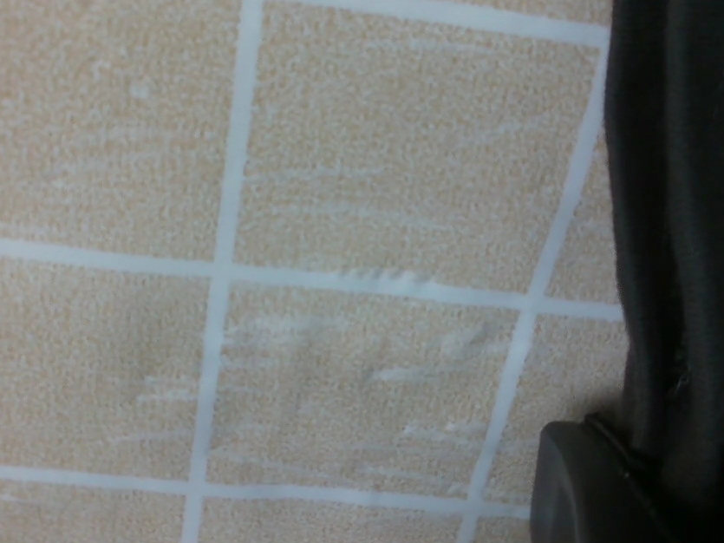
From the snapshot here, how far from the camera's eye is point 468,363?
12.5cm

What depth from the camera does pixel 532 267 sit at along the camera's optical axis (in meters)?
0.119

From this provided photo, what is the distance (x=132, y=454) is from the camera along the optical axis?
0.404 feet

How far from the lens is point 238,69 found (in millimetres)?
102

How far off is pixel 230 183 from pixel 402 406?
46 mm

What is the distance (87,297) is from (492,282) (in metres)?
0.060

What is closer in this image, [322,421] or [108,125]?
[108,125]

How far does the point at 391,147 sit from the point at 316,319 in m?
0.028

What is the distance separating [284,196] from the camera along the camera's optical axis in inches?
4.31

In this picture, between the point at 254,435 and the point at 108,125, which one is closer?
the point at 108,125

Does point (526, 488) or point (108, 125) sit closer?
point (108, 125)

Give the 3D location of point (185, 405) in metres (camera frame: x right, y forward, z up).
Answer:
(-0.028, 0.121, -0.021)

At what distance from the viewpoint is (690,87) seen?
107 mm

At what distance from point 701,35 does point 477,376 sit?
0.189ft

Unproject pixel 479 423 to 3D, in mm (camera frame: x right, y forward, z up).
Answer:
(19, 130, -25)

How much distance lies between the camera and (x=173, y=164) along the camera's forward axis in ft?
0.344

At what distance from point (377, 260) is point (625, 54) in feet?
0.140

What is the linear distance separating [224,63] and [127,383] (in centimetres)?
5.1

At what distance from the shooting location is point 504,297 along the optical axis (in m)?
0.121

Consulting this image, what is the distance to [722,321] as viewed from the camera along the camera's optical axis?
0.394ft

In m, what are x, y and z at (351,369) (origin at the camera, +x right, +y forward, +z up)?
(-0.002, 0.123, -0.015)
